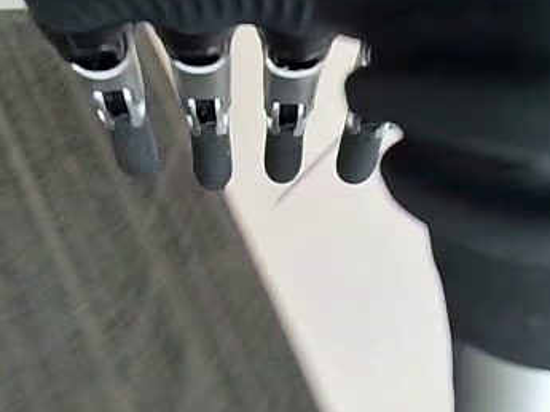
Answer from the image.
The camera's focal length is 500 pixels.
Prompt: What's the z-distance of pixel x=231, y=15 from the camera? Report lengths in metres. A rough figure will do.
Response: The camera is 0.08 m from pixel x=231, y=15.

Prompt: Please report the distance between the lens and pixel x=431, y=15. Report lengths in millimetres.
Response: Looks like 54 mm.

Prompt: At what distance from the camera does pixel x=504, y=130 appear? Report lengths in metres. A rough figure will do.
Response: 0.05 m.

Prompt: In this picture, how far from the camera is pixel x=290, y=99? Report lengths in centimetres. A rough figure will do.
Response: That's 15 cm.

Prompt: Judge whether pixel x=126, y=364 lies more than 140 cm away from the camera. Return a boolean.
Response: false

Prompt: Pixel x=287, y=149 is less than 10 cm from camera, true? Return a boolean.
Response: false

